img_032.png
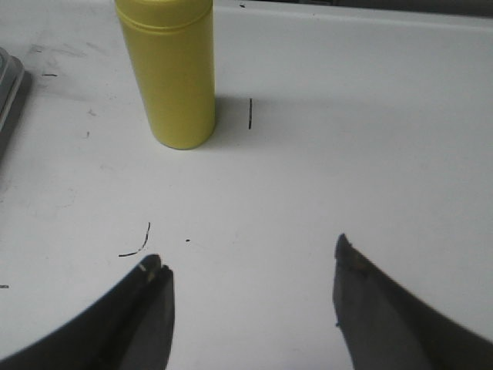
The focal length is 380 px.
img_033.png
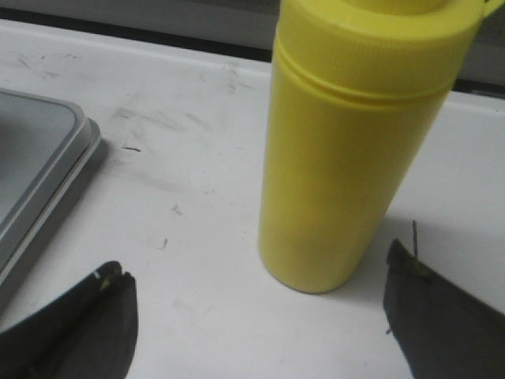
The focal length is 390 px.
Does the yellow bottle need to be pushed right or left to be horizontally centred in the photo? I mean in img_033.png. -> left
